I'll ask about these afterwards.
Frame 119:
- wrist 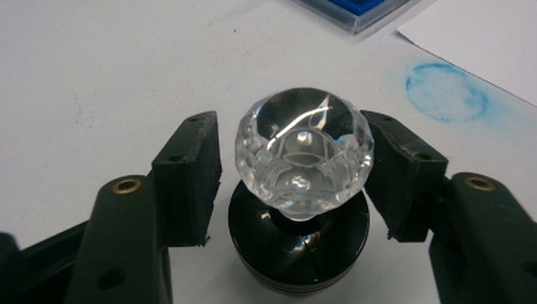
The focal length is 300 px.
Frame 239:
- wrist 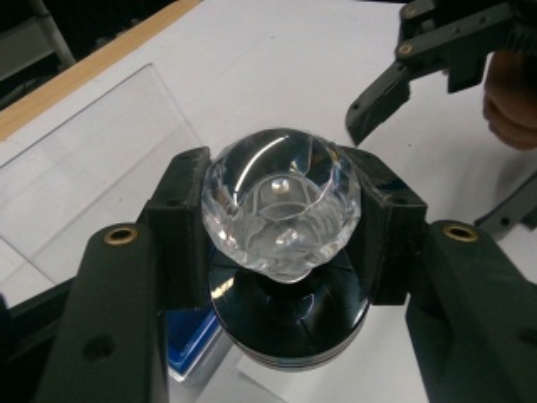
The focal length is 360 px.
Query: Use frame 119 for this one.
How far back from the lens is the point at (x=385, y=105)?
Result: About 0.167 m
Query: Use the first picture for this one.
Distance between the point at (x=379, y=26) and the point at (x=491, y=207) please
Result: About 0.180 m
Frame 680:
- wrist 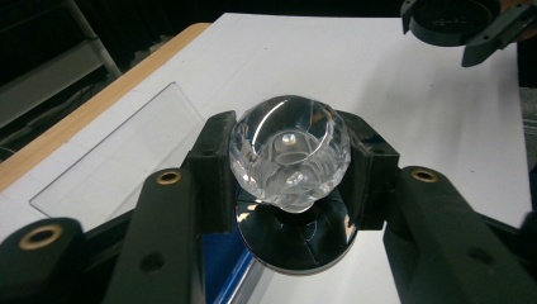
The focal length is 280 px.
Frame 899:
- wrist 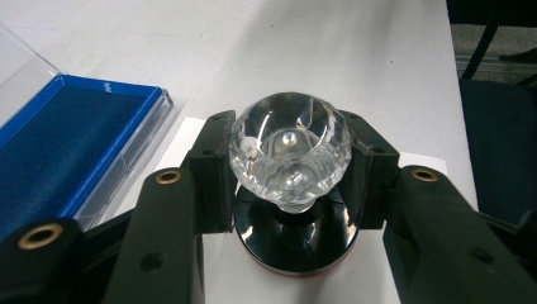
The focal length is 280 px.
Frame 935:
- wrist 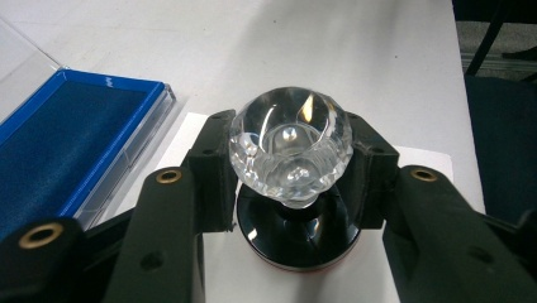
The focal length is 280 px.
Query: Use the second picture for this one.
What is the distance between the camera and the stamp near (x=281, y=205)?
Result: About 0.083 m
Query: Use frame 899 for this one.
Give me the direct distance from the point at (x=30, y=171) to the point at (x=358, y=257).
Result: About 0.167 m
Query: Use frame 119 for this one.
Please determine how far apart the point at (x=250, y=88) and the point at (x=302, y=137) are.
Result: About 0.108 m
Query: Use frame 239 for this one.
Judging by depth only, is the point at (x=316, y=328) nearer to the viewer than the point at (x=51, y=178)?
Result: Yes
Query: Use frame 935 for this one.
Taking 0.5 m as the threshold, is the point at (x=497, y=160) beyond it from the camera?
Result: No
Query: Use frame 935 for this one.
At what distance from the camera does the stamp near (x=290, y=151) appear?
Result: About 0.078 m
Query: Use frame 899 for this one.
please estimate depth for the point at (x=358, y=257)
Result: About 0.114 m
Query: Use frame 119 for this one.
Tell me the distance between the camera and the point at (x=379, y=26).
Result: About 0.208 m
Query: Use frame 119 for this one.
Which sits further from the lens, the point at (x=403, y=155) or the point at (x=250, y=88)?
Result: The point at (x=250, y=88)
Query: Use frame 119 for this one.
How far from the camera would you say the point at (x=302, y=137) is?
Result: About 0.077 m
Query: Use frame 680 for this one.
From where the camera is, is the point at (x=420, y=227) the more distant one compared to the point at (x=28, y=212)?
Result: No
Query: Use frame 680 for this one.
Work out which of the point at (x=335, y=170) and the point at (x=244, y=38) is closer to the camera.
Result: The point at (x=335, y=170)
